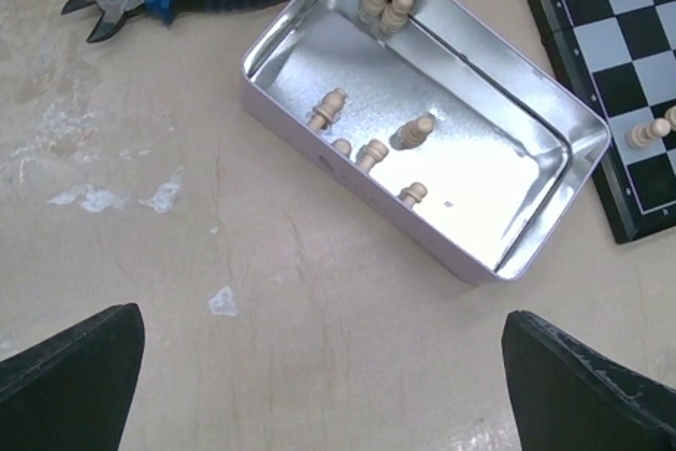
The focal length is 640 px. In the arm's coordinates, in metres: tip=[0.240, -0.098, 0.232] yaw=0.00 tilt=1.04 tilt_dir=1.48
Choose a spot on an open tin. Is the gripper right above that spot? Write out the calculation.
Open tin: at (485, 177)
Spot straight below the gripper: (276, 332)
Offset right in the image ≈ 0.127 m
Offset up in the image ≈ 0.097 m
Image right, in the arm's axes = (cos(yaw), sin(yaw)) = (cos(0.00), sin(0.00)) = (1.000, 0.000)
Image up, in the arm's axes = (-sin(yaw), cos(yaw)) = (0.000, 1.000)
Move = offset right × image right + offset up × image up = 0.127 × (1.000, 0.000) + 0.097 × (0.000, 1.000) = (0.127, 0.097) m
New position = tip + move = (0.240, -0.098) + (0.127, 0.097) = (0.367, -0.001) m
Length of the move = √(0.127² + 0.097²) = 0.160 m
Lined up (within 0.02 m)? 0.160 ≥ 0.02, so no
